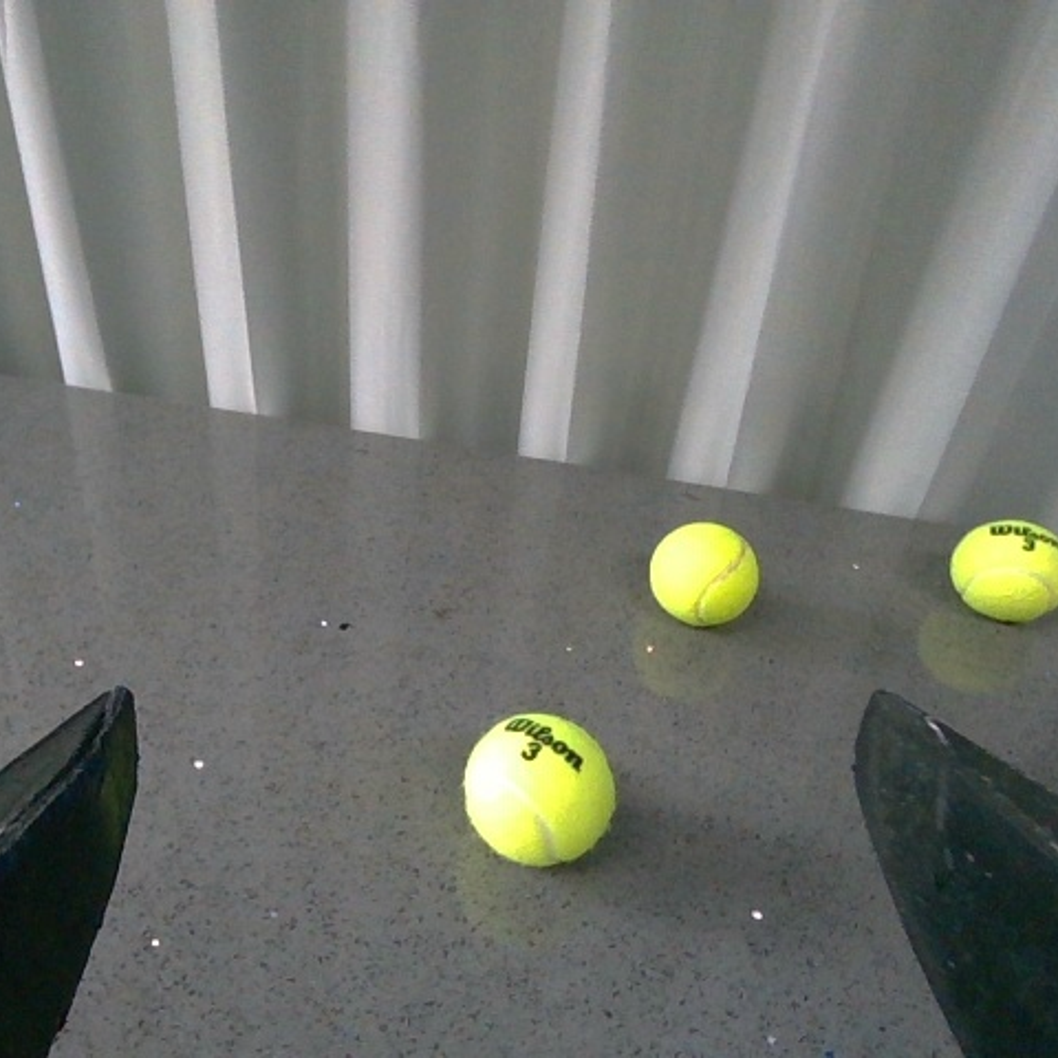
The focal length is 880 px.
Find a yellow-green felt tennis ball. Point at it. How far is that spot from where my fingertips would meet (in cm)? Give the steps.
Where the fingertips would meet: pixel (486, 727), depth ~ 10.2 cm
Yellow-green felt tennis ball: pixel (538, 783), depth ~ 37.6 cm
Ahead = object depth - fingertip depth = 37.6 - 10.2 = 27.4 cm
Right of the fingertips ~ 4.7 cm
Down from the fingertips ~ 8.2 cm
Distance = sqrt(ahead**2 + right**2 + down**2) = sqrt(27.4**2 + 4.7**2 + 8.2**2) = 29.0 cm
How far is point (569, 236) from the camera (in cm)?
65.5
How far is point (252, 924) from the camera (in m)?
0.37
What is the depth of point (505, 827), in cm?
37.8
